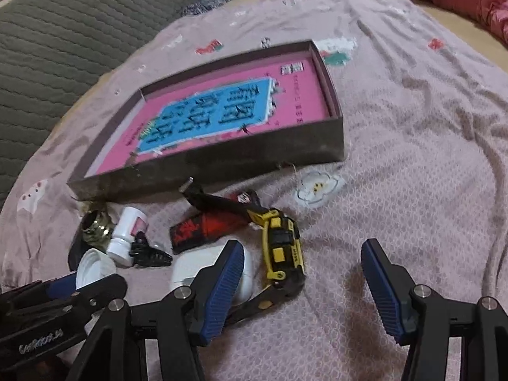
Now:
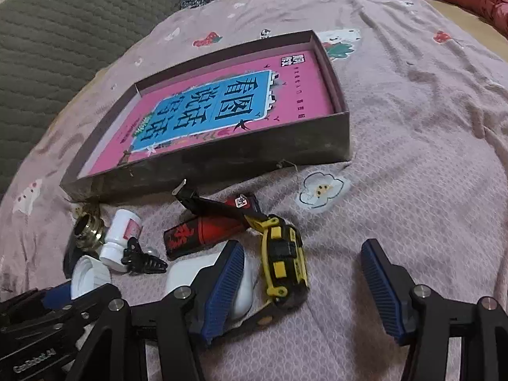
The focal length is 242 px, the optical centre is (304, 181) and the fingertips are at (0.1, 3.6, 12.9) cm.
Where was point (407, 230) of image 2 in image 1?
[397, 223]
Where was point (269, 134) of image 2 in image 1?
[269, 137]
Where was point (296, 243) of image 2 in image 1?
[294, 234]
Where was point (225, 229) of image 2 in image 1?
[228, 224]
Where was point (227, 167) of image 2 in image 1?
[230, 167]
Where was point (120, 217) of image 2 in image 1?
[127, 214]
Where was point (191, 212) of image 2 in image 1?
[196, 208]
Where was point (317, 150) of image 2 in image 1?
[314, 151]
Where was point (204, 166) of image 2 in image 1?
[208, 166]
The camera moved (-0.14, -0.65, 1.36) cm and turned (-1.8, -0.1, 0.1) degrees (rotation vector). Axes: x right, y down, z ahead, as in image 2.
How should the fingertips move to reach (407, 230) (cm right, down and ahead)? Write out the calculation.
Match in image 1: (397, 223)
Lens distortion: small
Without the rotation = (397, 223) rotated by (1.8, 0.1, -0.1) degrees = (397, 215)
Parallax in y = 215 - 230 = -15 px
Pixels from centre = 215 - 181 = 34 px
Depth = (focal length * move down - pixels from centre * move ahead) / parallax = (242 * (-0.65) - 34 * 1.36) / (-15) = (-157.3 - 46.24) / (-15) = -203.54 / (-15) = 13.6 cm
Right of the camera ≈ 6.2 cm
Down from the camera ≈ 2.9 cm
From the fingertips = (right, down, depth) - fingertips = (6.2, 2.9, 13.6) - (0.1, 3.6, 12.9) = (6.1, -0.7, 0.7) cm
Between the fingers? no
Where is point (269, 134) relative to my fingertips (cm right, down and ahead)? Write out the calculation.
Match in image 1: (269, 137)
Lens distortion: small
Without the rotation = (269, 137) rotated by (1.8, 0.1, -0.1) degrees = (269, 129)
Parallax in y = 129 - 134 = -5 px, too small to triangulate
Depth ≈ 14.4 cm
Right of the camera = (x - centre x) * depth / focal length = (269 - 304) * 14.4 / 242 = -2.1 cm
Down from the camera = (y - centre y) * depth / focal length = (134 - 181) * 14.4 / 242 = -2.8 cm
From the fingertips = (right, down, depth) - fingertips = (-2.1, -2.8, 14.4) - (0.1, 3.6, 12.9) = (-2.2, -6.4, 1.5) cm
Between the fingers? no
